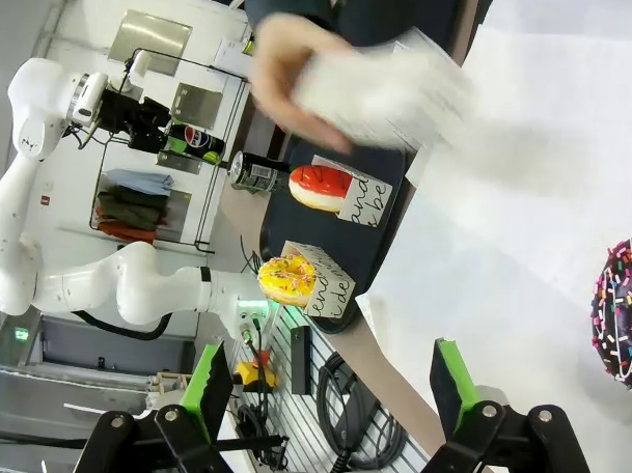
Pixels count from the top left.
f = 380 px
**How much distance lies between the surface at (622, 103) and the surface at (369, 161), point to point?
A. 31 cm B. 22 cm C. 44 cm D. 63 cm**
A. 31 cm

**What distance is the surface at (131, 394) from the camera at?
A. 1673 cm B. 582 cm C. 343 cm D. 987 cm**
C. 343 cm

**What's the depth to the surface at (369, 161)?
A. 81 cm B. 46 cm**
B. 46 cm

**Could you estimate how far the surface at (163, 199) is from the camera?
A. 692 cm B. 1272 cm C. 2336 cm D. 377 cm**
D. 377 cm

**Ranking the surface at (622, 103) and the surface at (245, 121) by distance from the camera, which comes out farther?
A. the surface at (622, 103) B. the surface at (245, 121)**
B. the surface at (245, 121)

**What's the camera depth reading for the surface at (274, 311)?
A. 93 cm B. 53 cm**
A. 93 cm

**Can you tell if the surface at (276, 430) is more than 200 cm away from the camera?
A. No B. Yes**
A. No

**How far apart, point to point, are the surface at (245, 121) and the surface at (274, 311)?
A. 33 cm B. 50 cm**
B. 50 cm

